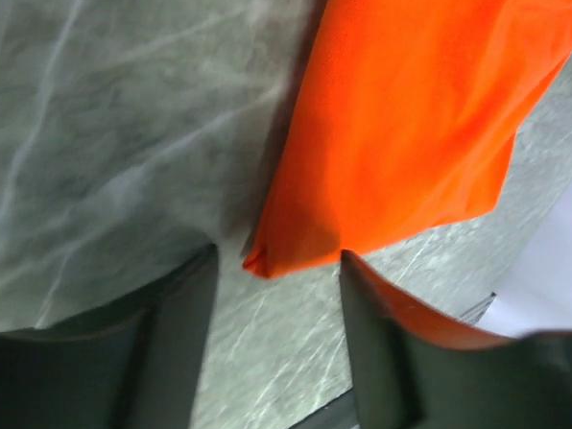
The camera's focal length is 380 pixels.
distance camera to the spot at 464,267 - 44 centimetres
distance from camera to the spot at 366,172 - 16 centimetres
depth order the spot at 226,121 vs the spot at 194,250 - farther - The spot at 194,250
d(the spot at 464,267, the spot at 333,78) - 39 centimetres
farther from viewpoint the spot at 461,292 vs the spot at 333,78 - The spot at 461,292
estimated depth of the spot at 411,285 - 35 centimetres
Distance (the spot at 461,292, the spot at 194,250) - 46 centimetres
